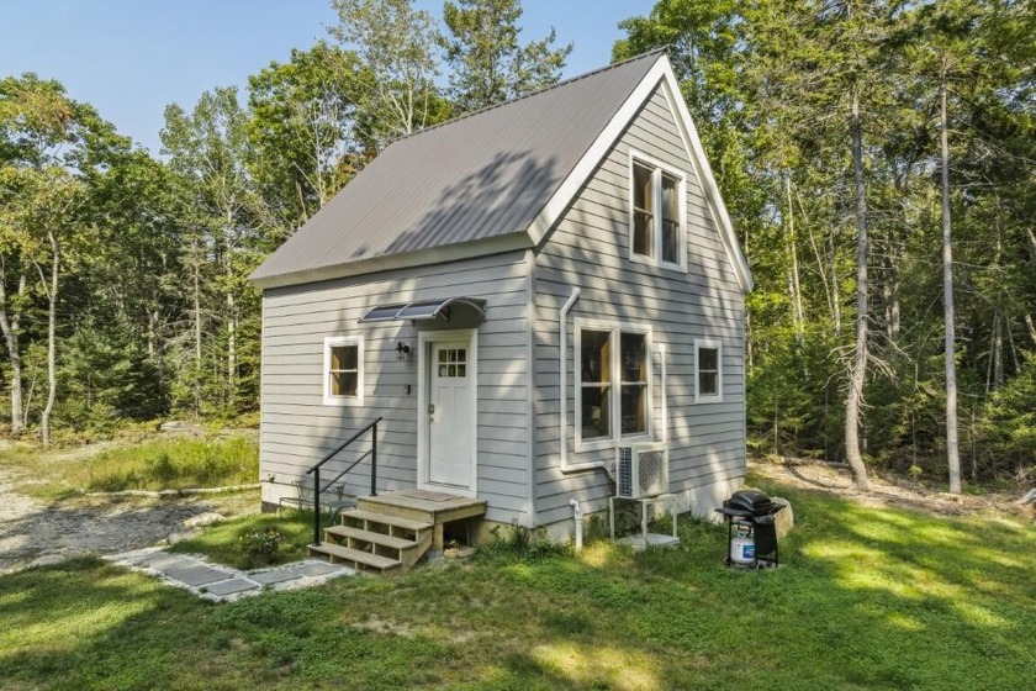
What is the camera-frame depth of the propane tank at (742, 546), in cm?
655.9
